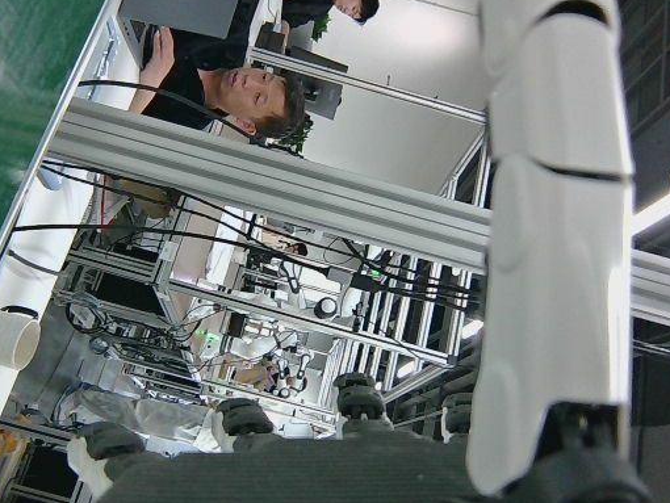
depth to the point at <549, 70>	8.7 centimeters
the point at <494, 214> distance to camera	8.7 centimeters
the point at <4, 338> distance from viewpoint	91.1 centimeters
